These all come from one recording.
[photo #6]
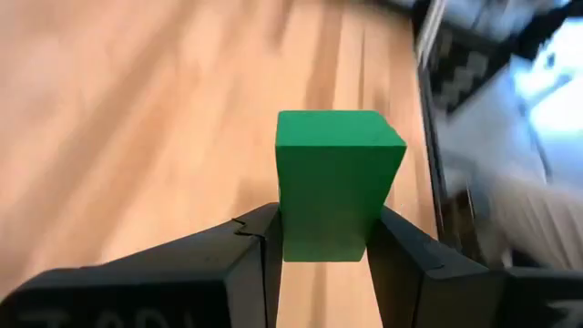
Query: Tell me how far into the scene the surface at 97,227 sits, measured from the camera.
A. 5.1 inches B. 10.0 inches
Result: B
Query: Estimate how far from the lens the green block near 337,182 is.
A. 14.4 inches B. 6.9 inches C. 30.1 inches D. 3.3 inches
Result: D
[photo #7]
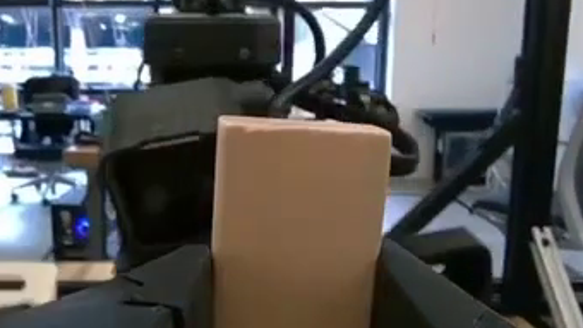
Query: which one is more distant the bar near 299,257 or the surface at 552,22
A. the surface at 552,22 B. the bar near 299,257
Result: A
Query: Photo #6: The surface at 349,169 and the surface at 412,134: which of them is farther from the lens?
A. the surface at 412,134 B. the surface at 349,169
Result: A
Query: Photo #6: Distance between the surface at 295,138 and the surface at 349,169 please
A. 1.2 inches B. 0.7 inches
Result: B
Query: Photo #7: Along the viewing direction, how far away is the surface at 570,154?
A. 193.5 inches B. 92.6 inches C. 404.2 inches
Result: B
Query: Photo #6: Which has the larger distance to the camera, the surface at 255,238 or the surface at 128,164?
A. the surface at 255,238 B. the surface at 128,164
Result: B
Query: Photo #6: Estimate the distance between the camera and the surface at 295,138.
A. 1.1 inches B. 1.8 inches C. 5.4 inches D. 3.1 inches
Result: D
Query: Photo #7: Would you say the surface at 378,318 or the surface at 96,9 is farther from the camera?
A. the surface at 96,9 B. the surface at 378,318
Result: A
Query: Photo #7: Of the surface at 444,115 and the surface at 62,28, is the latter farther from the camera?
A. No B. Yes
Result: A
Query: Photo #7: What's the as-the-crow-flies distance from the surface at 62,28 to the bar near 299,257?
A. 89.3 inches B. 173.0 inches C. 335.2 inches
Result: B
